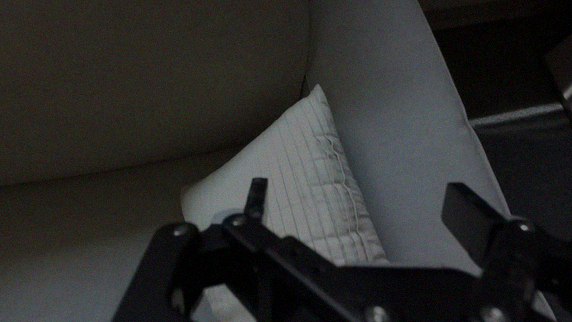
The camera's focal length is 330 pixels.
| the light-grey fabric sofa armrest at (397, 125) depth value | 50.2 cm |
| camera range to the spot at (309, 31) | 46.7 cm |
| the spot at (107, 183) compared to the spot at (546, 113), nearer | the spot at (107, 183) |
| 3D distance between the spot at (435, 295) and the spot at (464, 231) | 6.8 cm |
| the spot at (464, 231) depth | 14.1 cm |
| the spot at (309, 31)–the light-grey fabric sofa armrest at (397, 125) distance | 19.3 cm |
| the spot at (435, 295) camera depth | 8.5 cm |
